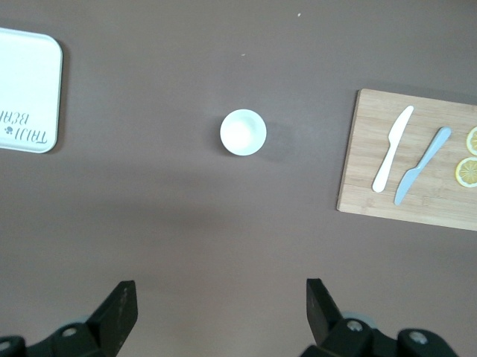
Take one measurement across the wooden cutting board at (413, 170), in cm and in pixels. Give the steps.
True size ≈ 23.7 cm
Endpoints: (406, 220), (424, 98)
Size in the image = √((424 − 406)² + (220 − 98)²) = 123 px
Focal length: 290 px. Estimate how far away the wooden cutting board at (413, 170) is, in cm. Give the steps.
Depth = focal length × true size / size in the image = 290 × 23.7 / 123 = 55.9 cm
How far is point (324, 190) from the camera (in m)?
0.571
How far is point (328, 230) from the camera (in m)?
0.580
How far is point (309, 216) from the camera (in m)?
0.577
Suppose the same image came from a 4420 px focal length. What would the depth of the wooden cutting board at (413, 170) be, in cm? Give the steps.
Depth = focal length × true size / size in the image = 4420 × 23.7 / 123 = 851.7 cm
